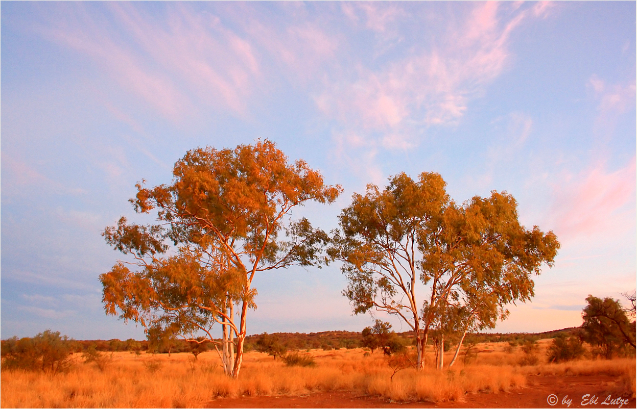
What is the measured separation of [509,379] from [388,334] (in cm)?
1475

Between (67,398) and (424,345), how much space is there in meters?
13.0

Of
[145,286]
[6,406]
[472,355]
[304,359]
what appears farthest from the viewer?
[472,355]

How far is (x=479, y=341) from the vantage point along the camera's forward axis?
6194 cm

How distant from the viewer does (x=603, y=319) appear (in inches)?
1045

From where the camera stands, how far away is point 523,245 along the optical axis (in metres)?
17.4

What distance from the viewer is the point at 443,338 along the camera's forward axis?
55.2ft

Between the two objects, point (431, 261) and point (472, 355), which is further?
point (472, 355)

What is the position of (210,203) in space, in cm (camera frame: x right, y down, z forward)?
(-436, -5, 1634)

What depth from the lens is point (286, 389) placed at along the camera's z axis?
49.4ft

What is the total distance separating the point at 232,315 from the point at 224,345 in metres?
1.20

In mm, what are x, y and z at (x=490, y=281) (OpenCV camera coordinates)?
(7109, 3196, 16703)

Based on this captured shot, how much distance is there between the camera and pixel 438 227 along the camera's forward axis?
17359 mm

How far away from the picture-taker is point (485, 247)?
1706 centimetres

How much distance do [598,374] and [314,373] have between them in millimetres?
13657

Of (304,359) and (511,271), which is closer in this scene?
(511,271)

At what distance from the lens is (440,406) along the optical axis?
38.9 ft

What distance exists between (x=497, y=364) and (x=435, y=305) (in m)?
15.9

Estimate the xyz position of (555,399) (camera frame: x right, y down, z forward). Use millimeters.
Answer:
(7389, 6091, 12609)

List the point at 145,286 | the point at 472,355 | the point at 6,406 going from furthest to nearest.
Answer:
the point at 472,355, the point at 145,286, the point at 6,406

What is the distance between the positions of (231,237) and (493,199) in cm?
1155

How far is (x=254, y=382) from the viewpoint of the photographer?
14.7 m

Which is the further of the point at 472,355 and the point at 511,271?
the point at 472,355
